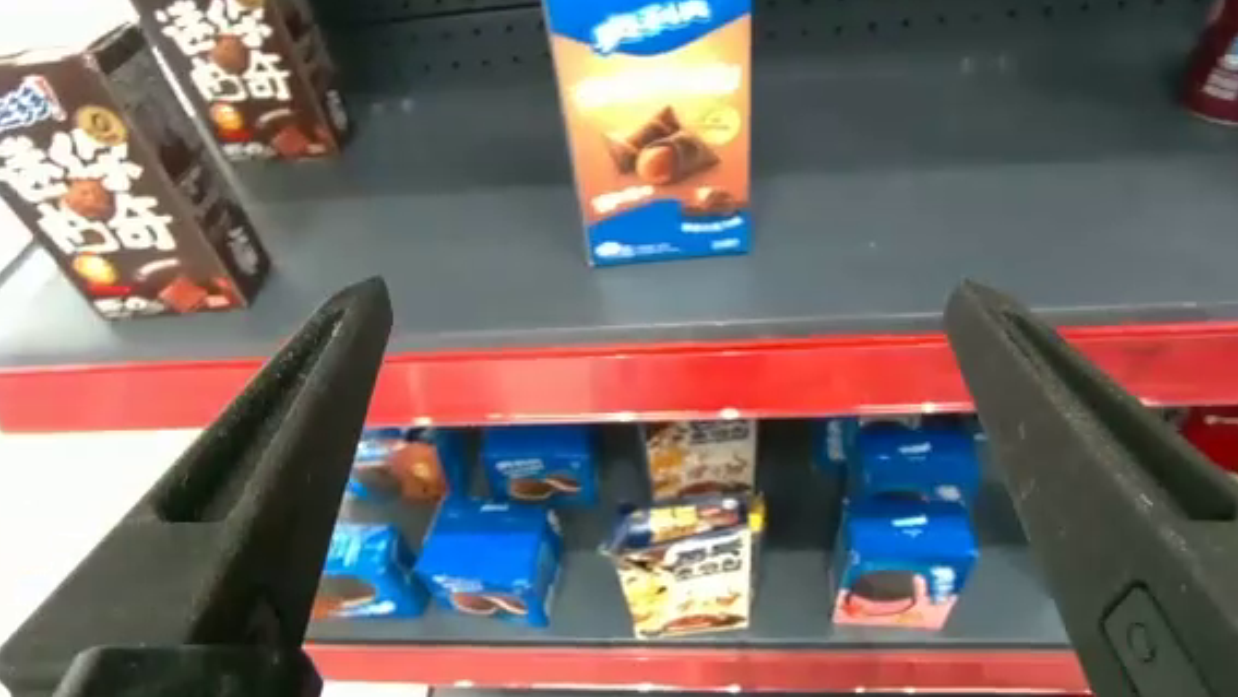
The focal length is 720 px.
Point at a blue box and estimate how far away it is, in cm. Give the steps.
Location: (651, 103)
Endpoints: (561, 107), (749, 100)
Size in pixels = √((749 - 561)² + (107 - 100)²) = 188 px
Actual size ≈ 8.5 cm
Distance from the camera = focal length · actual size / size in pixels = 720 · 8.5 / 188 = 32.6 cm
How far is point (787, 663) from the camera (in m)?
0.65
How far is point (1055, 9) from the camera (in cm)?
51.2
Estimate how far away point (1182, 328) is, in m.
0.33
